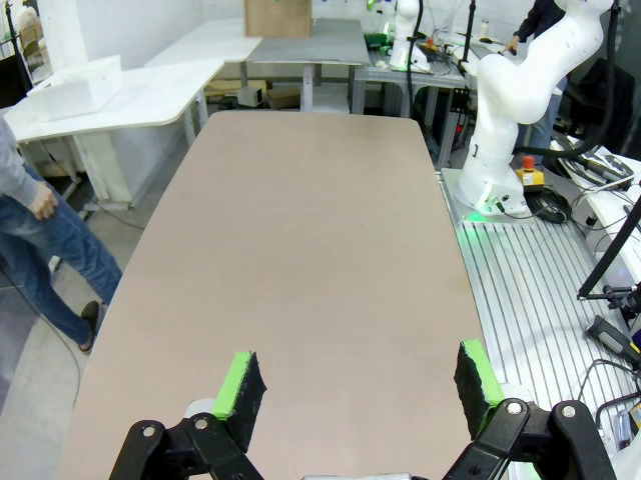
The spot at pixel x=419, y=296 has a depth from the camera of 22 in.
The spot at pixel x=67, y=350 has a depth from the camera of 54 in.
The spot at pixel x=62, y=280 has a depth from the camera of 65 in.
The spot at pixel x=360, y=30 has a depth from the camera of 85 in.
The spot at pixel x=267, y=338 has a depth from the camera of 20 in.
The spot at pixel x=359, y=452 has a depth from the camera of 16 in.
